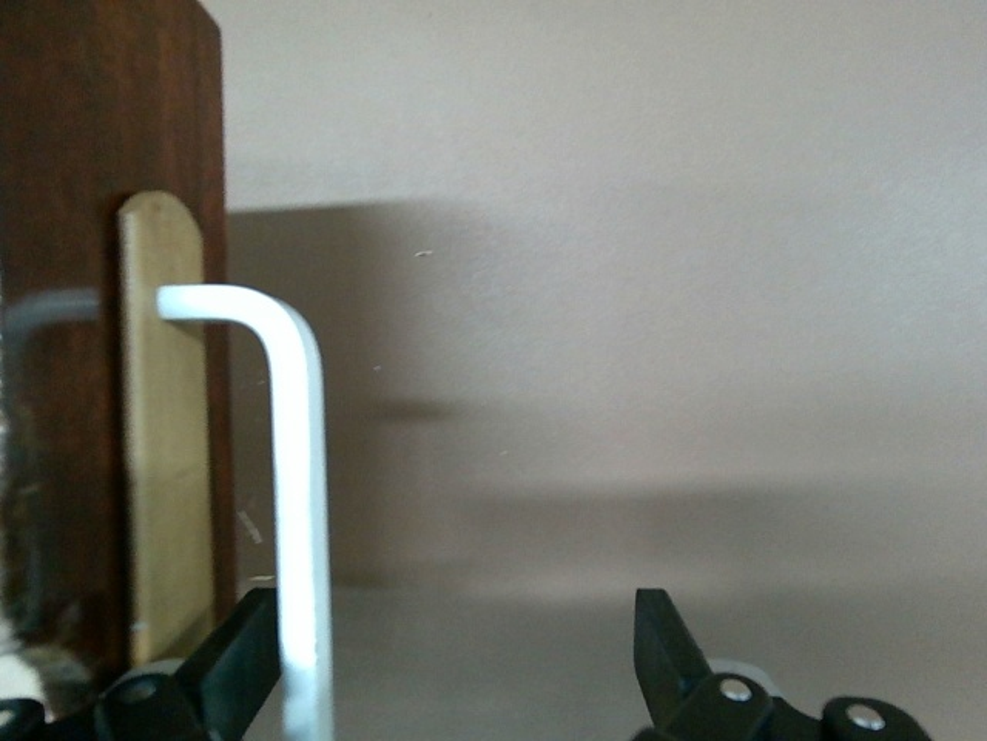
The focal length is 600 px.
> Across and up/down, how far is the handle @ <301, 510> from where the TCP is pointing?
left: 3.2 centimeters and up: 3.7 centimeters
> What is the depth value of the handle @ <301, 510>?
12.8 centimeters
